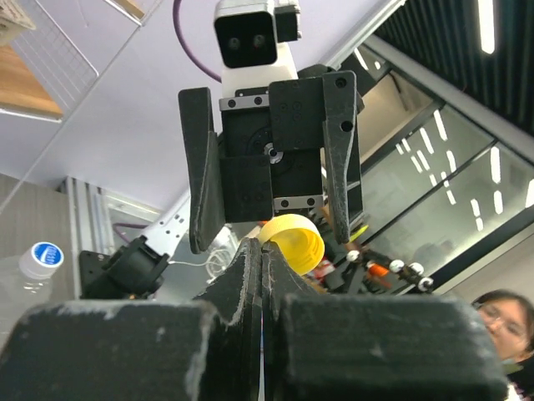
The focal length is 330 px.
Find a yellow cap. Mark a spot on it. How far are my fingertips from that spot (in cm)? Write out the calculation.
Where the fingertips would meet: pixel (260, 242), depth ≈ 14.9 cm
Yellow cap: pixel (295, 234), depth ≈ 15.2 cm
Forward = object depth − fingertip depth = 15.2 − 14.9 = 0.3 cm
Right of the fingertips ≈ 1.6 cm
Down from the fingertips ≈ -0.3 cm
Distance = √(forward² + right² + down²) = √(0.3² + 1.6² + (-0.3)²) = 1.7 cm
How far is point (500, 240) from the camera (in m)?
3.621
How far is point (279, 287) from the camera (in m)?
0.085
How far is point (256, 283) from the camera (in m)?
0.090
